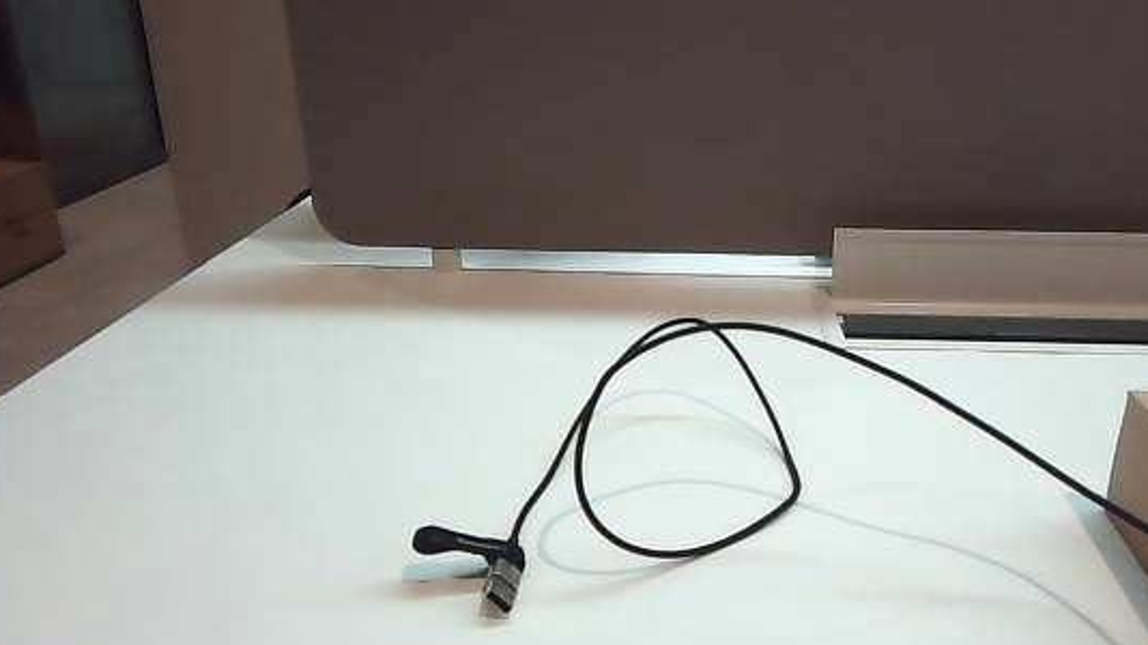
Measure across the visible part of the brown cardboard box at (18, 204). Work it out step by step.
Real size ≈ 36.1 cm
Endpoints: (18, 162), (18, 274)
Size in pixels = 274 - 162 = 112 px
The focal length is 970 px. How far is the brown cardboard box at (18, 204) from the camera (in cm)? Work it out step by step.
Depth = focal length * real size / size in pixels = 970 * 36.1 / 112 = 312.7 cm
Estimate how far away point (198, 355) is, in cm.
65.2
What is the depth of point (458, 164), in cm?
79.7
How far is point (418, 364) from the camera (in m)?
0.640
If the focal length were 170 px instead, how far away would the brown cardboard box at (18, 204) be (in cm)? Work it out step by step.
Depth = focal length * real size / size in pixels = 170 * 36.1 / 112 = 54.8 cm
